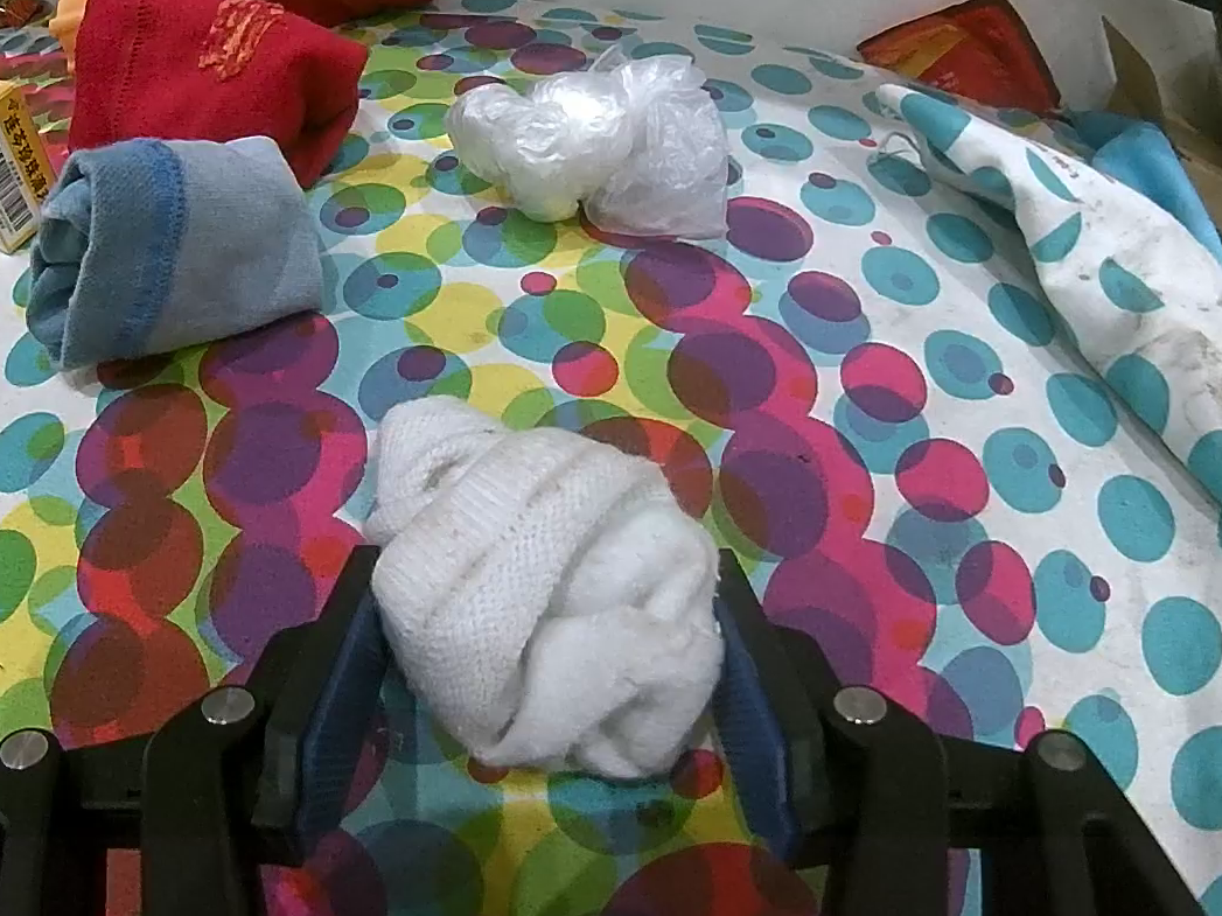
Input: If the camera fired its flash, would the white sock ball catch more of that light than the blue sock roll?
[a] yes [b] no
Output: [a]
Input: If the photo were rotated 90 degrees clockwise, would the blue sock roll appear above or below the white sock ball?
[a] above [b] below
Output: [a]
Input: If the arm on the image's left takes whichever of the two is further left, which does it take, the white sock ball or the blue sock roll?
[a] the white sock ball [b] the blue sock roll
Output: [b]
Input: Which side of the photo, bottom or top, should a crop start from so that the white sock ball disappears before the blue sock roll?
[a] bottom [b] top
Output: [a]
